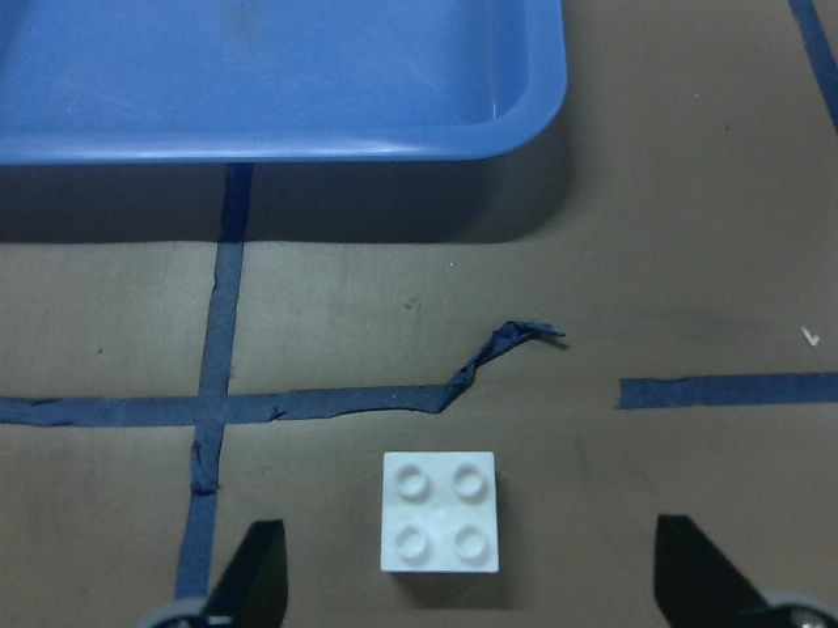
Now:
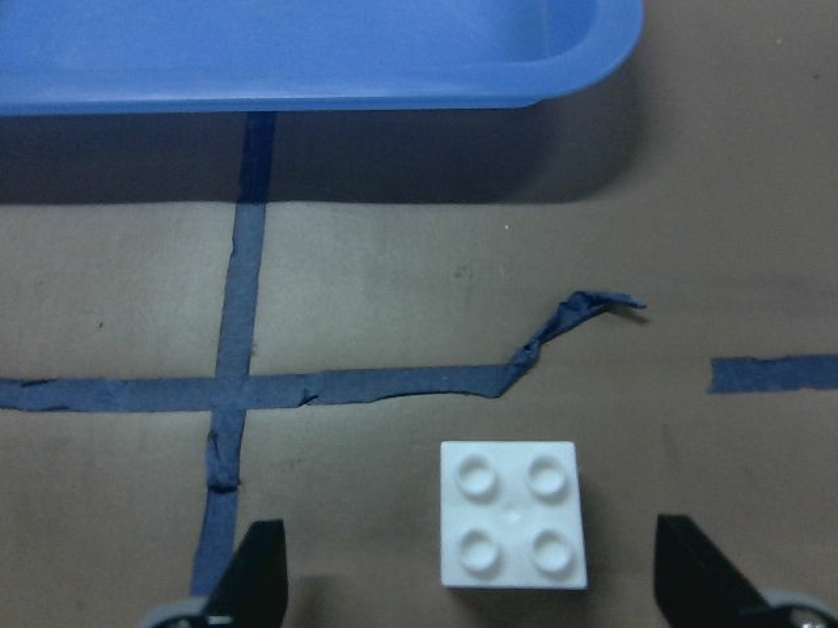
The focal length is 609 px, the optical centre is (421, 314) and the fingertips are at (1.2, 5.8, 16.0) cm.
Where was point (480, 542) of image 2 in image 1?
[413, 535]
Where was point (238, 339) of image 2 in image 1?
[218, 363]
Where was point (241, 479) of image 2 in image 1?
[220, 484]
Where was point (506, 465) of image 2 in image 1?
[436, 471]
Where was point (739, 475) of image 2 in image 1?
[637, 478]
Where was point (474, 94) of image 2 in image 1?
[422, 153]
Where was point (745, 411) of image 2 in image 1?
[646, 424]
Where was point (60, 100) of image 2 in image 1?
[65, 158]
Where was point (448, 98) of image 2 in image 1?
[400, 155]
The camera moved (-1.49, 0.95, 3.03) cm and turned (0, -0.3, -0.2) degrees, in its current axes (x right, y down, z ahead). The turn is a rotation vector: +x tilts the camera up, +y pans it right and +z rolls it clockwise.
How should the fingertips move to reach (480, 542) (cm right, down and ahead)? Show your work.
Same point in image 1: (413, 535)
Lens distortion: small
Corrected for the turn = (413, 535) rotated by (0, 0.3, 0.2) degrees = (415, 535)
Disparity in x = 415 - 480 = -65 px
Pixels from centre = 415 - 421 = -6 px
Depth = (focal length · move right - pixels from centre · move ahead) / disparity = (609 · (-1.49) - (-6) · 3.03) / (-65) = (-907.41 - (-18.18)) / (-65) = -889.23 / (-65) = 13.7 cm
Right of the camera = (x - centre x) · depth / focal length = (480 - 421) · 13.7 / 609 = 1.3 cm
Down from the camera = (y - centre y) · depth / focal length = (542 - 314) · 13.7 / 609 = 5.1 cm
From the fingertips = (right, down, depth) - fingertips = (1.3, 5.1, 13.7) - (1.2, 5.8, 16.0) = (0.1, -0.7, -2.3) cm
Would closing now pinch that exact spot? yes
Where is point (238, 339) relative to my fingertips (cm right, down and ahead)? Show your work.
Same point in image 1: (218, 363)
Lens distortion: small
Corrected for the turn = (218, 363) rotated by (0, 0.3, 0.2) degrees = (221, 362)
Disparity in y = 362 - 339 = 23 px
Pixels from centre = 362 - 314 = 48 px
Depth = (focal length · move down - pixels from centre · move ahead) / disparity = (609 · 0.95 - 48 · 3.03) / 23 = (578.55 - 145.44) / 23 = 433.11 / 23 = 18.8 cm
Right of the camera = (x - centre x) · depth / focal length = (238 - 421) · 18.8 / 609 = -5.6 cm
Down from the camera = (y - centre y) · depth / focal length = (339 - 314) · 18.8 / 609 = 0.8 cm
From the fingertips = (right, down, depth) - fingertips = (-5.6, 0.8, 18.8) - (1.2, 5.8, 16.0) = (-6.8, -5.0, 2.8) cm
Would closing now pinch that exact spot? no
